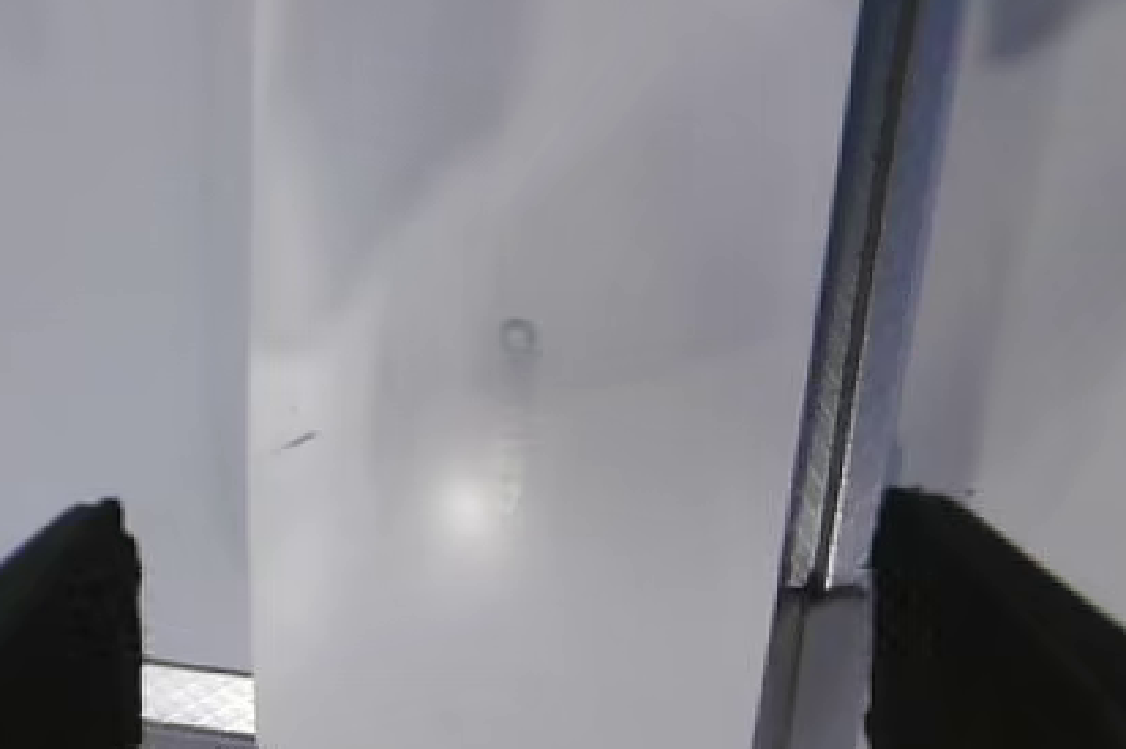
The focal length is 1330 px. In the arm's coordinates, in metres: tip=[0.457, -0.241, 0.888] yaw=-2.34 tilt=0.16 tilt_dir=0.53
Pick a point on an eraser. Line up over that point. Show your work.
Eraser: pixel (546, 298)
Going straight down, the gripper lands at: (531, 444)
Offset right in the picture ≈ 0.001 m
Offset up in the picture ≈ 0.016 m
Picture right, in the arm's axes = (cos(yaw), sin(yaw)) = (cos(-2.34), sin(-2.34)) = (-0.696, -0.718)
Picture up, in the arm's axes = (-sin(yaw), cos(yaw)) = (0.718, -0.696)
Move = offset right × picture right + offset up × picture up = 0.001 × (-0.696, -0.718) + 0.016 × (0.718, -0.696) = (0.011, -0.012) m
Goal = tip + move = (0.457, -0.241) + (0.011, -0.012) = (0.468, -0.253) m
Distance to move = √(0.011² + (-0.012)²) = 0.016 m
Already lined up (within 0.02 m)? 0.016 < 0.02, so yes
